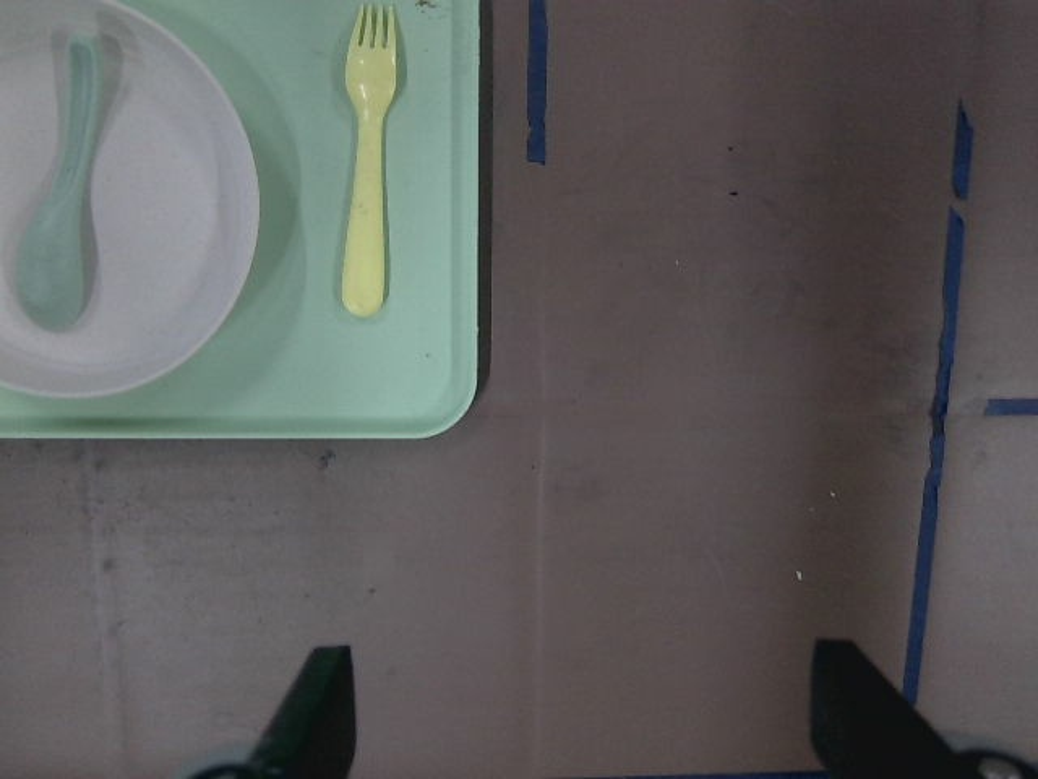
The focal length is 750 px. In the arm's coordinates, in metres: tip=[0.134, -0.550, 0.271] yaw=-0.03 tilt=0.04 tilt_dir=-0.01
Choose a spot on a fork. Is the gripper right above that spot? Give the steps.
Fork: pixel (368, 163)
Going straight down, the gripper lands at: (526, 450)
Gap right in the picture ≈ -0.080 m
Gap up in the picture ≈ 0.157 m
Picture right, in the arm's axes = (cos(yaw), sin(yaw)) = (cos(-0.03), sin(-0.03)) = (1.000, -0.030)
Picture up, in the arm's axes = (-sin(yaw), cos(yaw)) = (0.030, 1.000)
Move = gap right × picture right + gap up × picture up = -0.080 × (1.000, -0.030) + 0.157 × (0.030, 1.000) = (-0.075, 0.159) m
Target = tip + move = (0.134, -0.550) + (-0.075, 0.159) = (0.059, -0.391) m
Distance to move = √((-0.075)² + 0.159²) = 0.176 m
Lined up (within 0.02 m)? 0.176 ≥ 0.02, so no
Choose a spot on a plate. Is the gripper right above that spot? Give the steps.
Plate: pixel (164, 276)
Going straight down, the gripper lands at: (526, 450)
Gap right in the picture ≈ -0.190 m
Gap up in the picture ≈ 0.100 m
Picture right, in the arm's axes = (cos(yaw), sin(yaw)) = (cos(-0.03), sin(-0.03)) = (1.000, -0.030)
Picture up, in the arm's axes = (-sin(yaw), cos(yaw)) = (0.030, 1.000)
Move = gap right × picture right + gap up × picture up = -0.190 × (1.000, -0.030) + 0.100 × (0.030, 1.000) = (-0.187, 0.106) m
Target = tip + move = (0.134, -0.550) + (-0.187, 0.106) = (-0.053, -0.444) m
Distance to move = √((-0.187)² + 0.106²) = 0.215 m
Lined up (within 0.02 m)? 0.215 ≥ 0.02, so no
